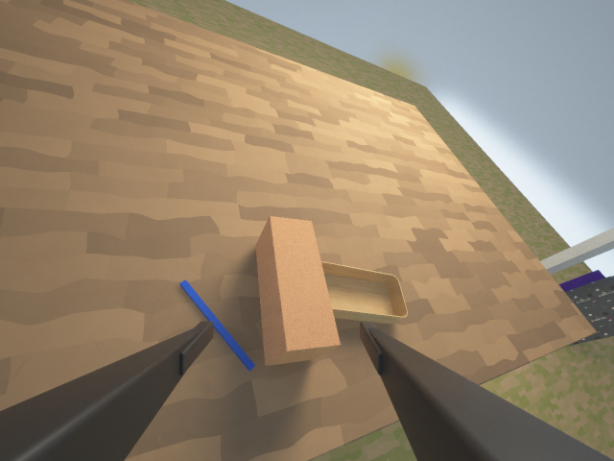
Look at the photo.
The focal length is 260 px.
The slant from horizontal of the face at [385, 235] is 0 deg.
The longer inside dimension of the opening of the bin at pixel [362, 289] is 16.6 centimeters.
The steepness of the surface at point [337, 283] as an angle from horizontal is 0 deg.
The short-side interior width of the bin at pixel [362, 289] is 7.7 centimeters.
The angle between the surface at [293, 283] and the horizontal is 0 deg.
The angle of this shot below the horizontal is 46 deg.
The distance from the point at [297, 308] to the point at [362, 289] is 19.9 centimeters.
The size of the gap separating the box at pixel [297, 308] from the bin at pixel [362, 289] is 1.1 centimeters.
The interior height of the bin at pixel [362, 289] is 3.3 centimeters.
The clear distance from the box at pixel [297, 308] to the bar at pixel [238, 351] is 1.4 centimeters.
